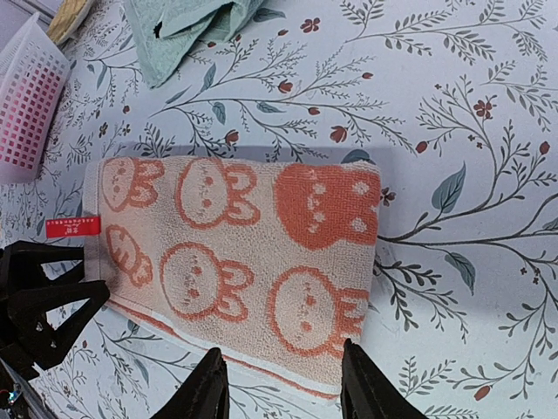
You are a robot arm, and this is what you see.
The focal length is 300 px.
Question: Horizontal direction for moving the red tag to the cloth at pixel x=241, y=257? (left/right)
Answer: right

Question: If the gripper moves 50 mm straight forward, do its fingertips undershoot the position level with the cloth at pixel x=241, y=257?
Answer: Yes

